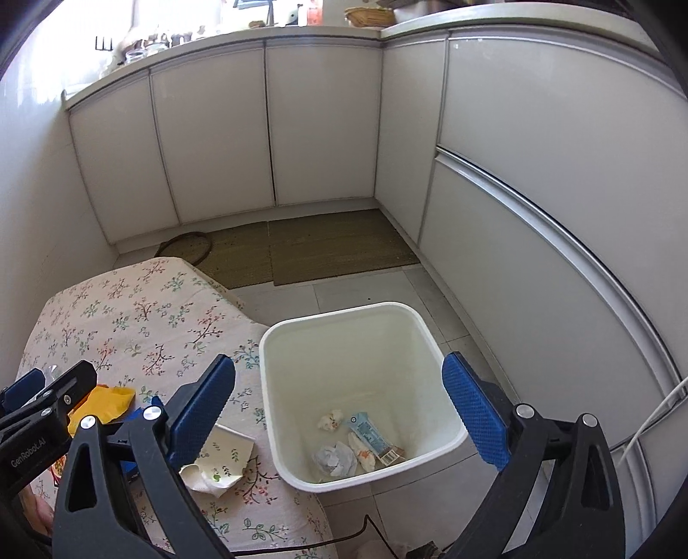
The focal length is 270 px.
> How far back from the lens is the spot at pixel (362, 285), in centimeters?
80.7
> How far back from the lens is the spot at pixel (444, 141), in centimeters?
54.2
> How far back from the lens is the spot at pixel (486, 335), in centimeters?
53.0
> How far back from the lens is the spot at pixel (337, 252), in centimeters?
92.2
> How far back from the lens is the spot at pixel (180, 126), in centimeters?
67.5
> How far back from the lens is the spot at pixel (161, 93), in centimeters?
56.4
